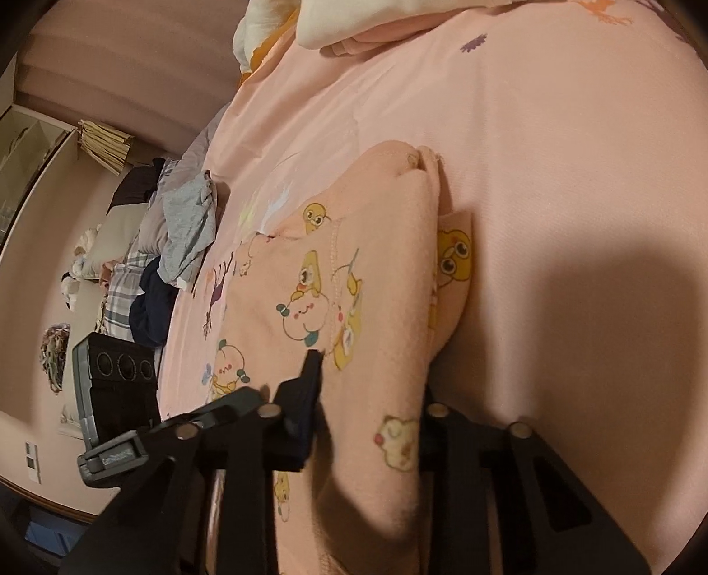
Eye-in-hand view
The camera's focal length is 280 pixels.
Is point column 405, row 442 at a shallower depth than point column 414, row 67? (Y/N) Y
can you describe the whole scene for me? a black gripper is pinching a folded peach fabric with a yellow cartoon print, above a bed covered in a pink sheet. over on the left there's a pile of clothes and fabric in grey, plaid and dark colors beside the bed. there's a pinkish curtain up at the top left, and some pale bedding at the top of the picture.
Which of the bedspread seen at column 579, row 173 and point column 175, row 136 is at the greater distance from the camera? point column 175, row 136
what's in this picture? a black gripper is holding a peach-colored cloth with yellow cartoon characters on it over a pink bed.
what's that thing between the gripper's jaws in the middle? a peach cloth with cartoon prints
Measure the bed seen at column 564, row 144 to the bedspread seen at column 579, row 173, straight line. 16 millimeters
